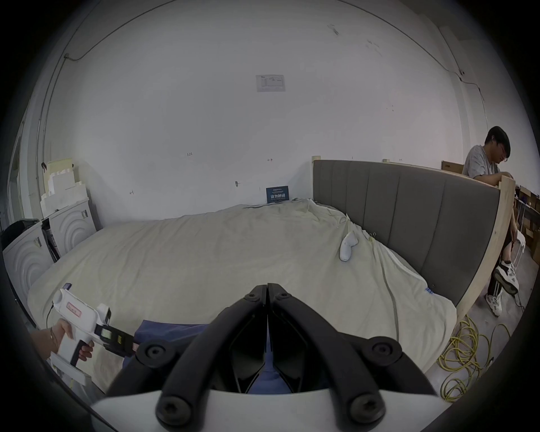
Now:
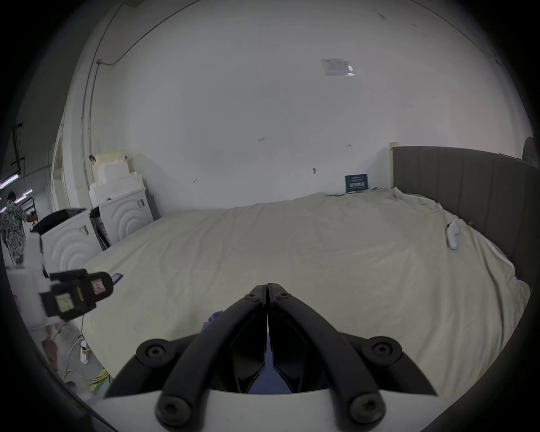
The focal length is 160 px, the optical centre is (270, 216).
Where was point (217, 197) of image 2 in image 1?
[150, 209]
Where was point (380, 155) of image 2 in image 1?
[303, 167]
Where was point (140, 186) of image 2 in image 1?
[84, 196]
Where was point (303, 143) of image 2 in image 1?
[226, 158]
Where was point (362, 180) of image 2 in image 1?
[283, 192]
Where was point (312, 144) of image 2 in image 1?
[234, 159]
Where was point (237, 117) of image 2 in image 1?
[169, 132]
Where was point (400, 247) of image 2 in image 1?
[283, 258]
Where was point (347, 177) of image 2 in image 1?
[268, 189]
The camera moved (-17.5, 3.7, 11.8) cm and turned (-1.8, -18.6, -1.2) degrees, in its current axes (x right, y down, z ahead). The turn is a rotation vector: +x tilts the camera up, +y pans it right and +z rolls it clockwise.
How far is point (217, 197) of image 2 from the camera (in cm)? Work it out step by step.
Same point in image 1: (150, 209)
Lens distortion: too large to triangulate
Depth ≈ 128.6 cm
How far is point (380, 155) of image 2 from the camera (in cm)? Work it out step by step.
Same point in image 1: (303, 167)
Lens distortion: too large to triangulate
Depth ≈ 94.1 cm
